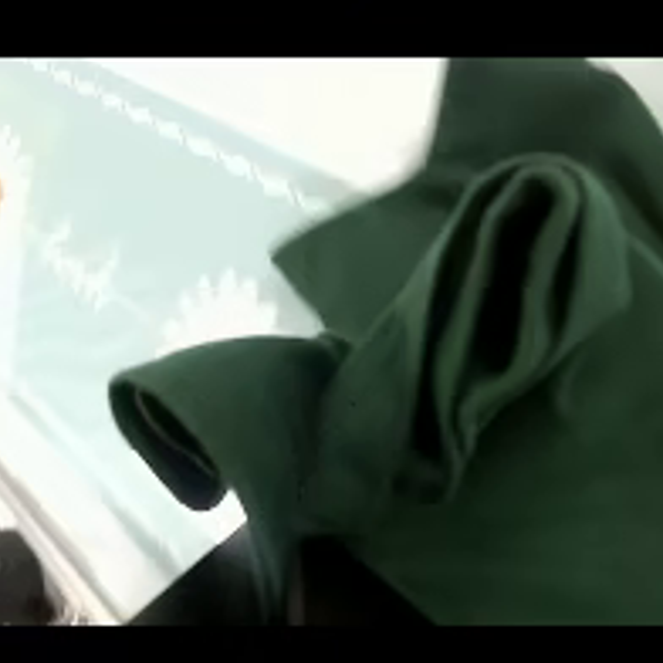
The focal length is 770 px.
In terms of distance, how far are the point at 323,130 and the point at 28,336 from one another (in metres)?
0.329

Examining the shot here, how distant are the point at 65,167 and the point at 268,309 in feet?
0.857

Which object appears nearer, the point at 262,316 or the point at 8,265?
the point at 262,316

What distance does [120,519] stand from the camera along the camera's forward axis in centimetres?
53.3

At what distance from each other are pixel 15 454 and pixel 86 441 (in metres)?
0.106

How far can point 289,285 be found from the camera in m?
0.453

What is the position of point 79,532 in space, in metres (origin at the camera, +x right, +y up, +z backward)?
(-0.189, -0.151, -0.562)

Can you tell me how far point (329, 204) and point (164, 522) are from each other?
235mm

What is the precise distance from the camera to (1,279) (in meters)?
0.667

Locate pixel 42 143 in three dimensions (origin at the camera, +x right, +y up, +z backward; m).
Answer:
(-0.241, 0.157, -0.643)

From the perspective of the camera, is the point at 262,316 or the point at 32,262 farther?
the point at 32,262

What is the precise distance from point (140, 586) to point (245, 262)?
0.233 metres

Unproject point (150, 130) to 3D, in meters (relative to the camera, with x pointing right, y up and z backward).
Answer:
(-0.128, 0.142, -0.550)

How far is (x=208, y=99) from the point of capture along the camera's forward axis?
513 mm

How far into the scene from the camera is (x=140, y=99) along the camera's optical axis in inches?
22.12

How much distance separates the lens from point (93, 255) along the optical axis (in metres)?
0.582

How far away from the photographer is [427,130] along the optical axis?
40.0cm

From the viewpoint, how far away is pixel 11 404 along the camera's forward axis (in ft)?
2.098

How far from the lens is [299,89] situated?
0.461m

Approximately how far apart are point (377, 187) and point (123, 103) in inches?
9.97
